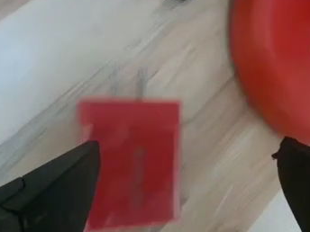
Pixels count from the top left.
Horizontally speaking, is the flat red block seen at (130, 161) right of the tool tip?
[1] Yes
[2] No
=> [2] No
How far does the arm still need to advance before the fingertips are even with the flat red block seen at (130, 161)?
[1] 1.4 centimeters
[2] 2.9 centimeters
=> [2] 2.9 centimeters
